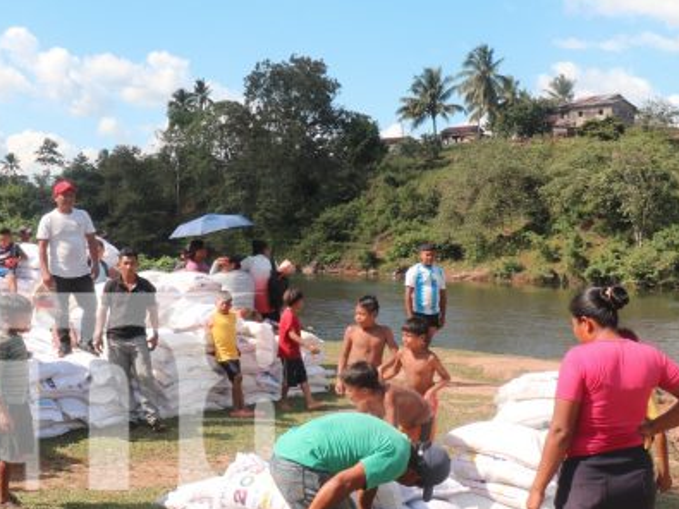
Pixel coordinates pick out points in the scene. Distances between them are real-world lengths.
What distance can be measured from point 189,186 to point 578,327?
2178 inches

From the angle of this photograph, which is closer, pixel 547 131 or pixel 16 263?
pixel 16 263

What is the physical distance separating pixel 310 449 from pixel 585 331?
51.3 inches

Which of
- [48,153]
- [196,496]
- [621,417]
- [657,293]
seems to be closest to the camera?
[621,417]

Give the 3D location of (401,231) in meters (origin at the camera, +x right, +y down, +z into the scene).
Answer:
(3.76, -1.42, 54.31)

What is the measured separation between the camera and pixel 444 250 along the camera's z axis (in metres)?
50.0

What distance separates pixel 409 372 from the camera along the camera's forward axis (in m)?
6.36

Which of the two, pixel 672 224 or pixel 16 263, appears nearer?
pixel 16 263

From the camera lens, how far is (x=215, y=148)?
59.4 meters

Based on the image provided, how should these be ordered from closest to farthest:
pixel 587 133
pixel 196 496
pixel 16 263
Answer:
pixel 196 496, pixel 16 263, pixel 587 133

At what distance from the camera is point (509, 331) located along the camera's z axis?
23965 millimetres

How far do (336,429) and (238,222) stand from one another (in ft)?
36.0

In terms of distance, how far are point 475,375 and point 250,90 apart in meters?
51.4

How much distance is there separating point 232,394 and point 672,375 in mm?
5679

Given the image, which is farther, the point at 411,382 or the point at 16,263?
the point at 16,263

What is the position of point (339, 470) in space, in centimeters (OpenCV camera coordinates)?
(0, 97, 395)

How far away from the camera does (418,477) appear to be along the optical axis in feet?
14.8

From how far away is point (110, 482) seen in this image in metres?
6.20

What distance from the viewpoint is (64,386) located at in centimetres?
734

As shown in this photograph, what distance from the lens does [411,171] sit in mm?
61103

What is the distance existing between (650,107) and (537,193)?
18.0m

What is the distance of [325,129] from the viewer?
205 feet

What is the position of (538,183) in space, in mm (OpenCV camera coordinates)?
(10906, -3921, 49251)
